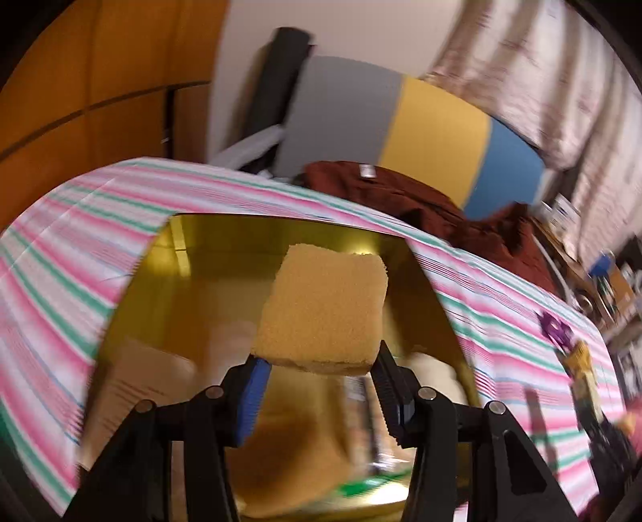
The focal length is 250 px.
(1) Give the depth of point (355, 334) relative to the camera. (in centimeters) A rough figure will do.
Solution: Its depth is about 10 cm.
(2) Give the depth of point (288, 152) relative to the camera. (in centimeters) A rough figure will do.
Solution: Its depth is about 84 cm.
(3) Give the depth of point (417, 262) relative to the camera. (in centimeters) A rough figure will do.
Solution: Its depth is about 26 cm.
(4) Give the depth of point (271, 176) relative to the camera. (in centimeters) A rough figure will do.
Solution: Its depth is about 91 cm.
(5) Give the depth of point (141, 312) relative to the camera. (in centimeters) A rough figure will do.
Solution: Its depth is about 17 cm.
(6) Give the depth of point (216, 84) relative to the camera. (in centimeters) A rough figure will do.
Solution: Its depth is about 88 cm.
